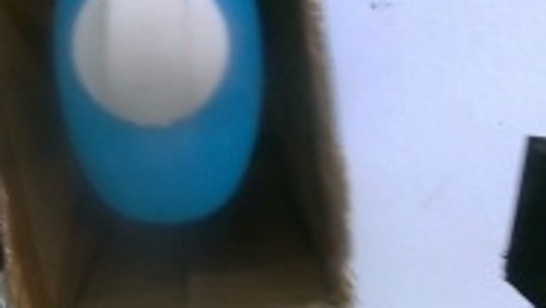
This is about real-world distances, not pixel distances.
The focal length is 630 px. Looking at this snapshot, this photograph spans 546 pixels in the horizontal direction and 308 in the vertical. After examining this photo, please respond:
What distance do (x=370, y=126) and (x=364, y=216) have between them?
1.92 inches

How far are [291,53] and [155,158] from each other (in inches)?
2.29

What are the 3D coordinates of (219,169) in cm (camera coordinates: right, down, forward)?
(-1.5, 0.4, 16.9)

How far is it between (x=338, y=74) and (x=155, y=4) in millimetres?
219

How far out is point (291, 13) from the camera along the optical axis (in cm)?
18.0

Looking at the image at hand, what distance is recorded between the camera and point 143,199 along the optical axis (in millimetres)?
167

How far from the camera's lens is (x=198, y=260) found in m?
0.23

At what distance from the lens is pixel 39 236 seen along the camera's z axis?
0.19 metres

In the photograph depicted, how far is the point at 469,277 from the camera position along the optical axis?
0.36 meters

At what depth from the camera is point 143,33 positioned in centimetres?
12.2

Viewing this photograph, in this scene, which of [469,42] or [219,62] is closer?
[219,62]

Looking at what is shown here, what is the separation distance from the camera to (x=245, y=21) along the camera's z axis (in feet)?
0.52

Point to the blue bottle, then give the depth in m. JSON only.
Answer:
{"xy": [155, 71], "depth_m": 0.126}

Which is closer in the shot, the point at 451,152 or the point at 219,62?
the point at 219,62

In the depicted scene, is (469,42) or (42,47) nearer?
(42,47)

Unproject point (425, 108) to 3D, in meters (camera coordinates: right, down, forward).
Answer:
(0.078, -0.024, 0.342)

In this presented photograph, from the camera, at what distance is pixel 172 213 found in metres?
0.17

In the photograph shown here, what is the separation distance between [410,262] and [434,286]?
0.062 feet
